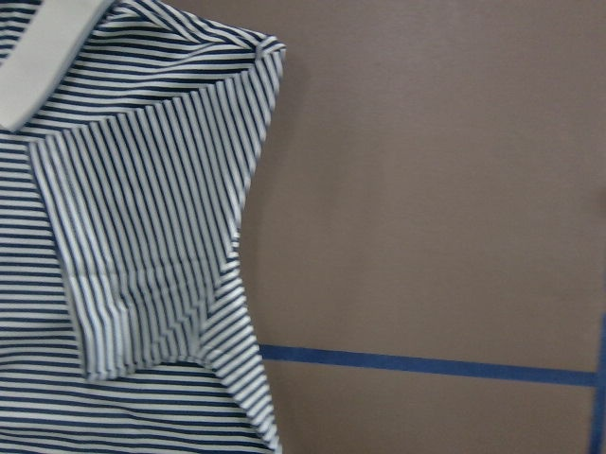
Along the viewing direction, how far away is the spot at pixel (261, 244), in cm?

Approximately 29.3 centimeters.

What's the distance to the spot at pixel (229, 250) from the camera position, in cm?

Approximately 28.0 centimeters.

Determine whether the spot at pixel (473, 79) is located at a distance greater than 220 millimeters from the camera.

Yes.

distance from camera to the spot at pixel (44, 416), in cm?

Approximately 28.8 centimeters.

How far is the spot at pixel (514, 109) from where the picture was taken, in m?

Approximately 0.298 meters.

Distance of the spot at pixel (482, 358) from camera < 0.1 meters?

No.

